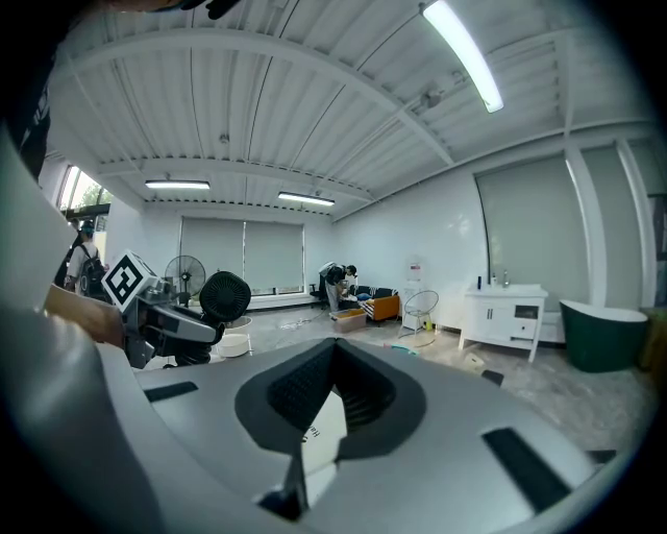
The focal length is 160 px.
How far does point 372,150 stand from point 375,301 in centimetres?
249.3

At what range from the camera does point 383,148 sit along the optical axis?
196.5cm

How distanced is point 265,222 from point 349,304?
3234mm

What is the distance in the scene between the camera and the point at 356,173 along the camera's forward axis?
264.4 centimetres

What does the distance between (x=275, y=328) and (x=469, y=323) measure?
3.104 metres

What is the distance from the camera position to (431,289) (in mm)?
2464

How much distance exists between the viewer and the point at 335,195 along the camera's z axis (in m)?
3.573

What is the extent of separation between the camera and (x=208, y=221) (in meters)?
3.452

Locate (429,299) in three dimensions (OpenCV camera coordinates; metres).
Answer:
(1.612, 0.615, 2.436)

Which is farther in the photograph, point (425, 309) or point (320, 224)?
point (320, 224)

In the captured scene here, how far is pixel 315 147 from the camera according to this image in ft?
6.397

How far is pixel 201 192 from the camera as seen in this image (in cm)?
275.0

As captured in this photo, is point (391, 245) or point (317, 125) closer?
point (317, 125)

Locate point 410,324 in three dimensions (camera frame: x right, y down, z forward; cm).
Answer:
(129.0, 105.8, 249.3)

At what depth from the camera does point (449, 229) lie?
86.91 inches

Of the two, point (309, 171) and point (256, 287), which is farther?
point (256, 287)

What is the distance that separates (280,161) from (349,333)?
3.043 m

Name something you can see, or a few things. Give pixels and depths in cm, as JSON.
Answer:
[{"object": "dryer", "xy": [226, 297], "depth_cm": 19.6}]
